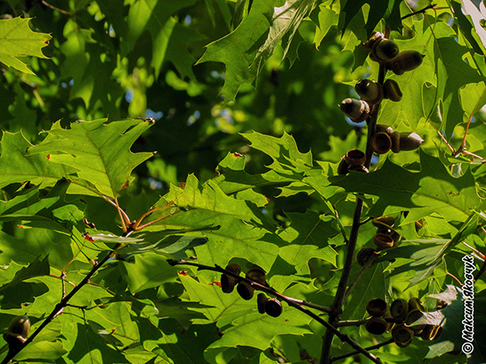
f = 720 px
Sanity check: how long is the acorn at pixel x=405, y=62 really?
roughly 2.5 centimeters
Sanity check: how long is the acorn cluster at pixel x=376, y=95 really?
roughly 8.6 centimeters
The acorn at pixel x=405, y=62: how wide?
roughly 1.3 centimeters
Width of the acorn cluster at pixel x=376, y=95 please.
roughly 5.7 centimeters
